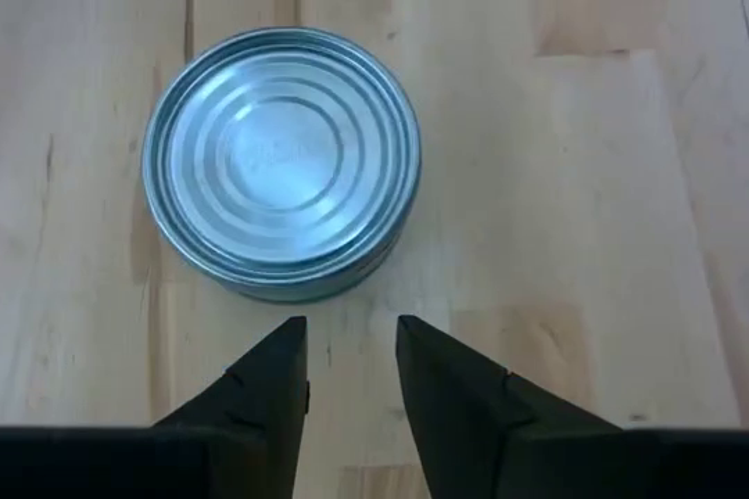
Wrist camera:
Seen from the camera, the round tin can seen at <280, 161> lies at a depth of 13.1 cm.
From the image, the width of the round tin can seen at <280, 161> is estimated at 8.1 cm.
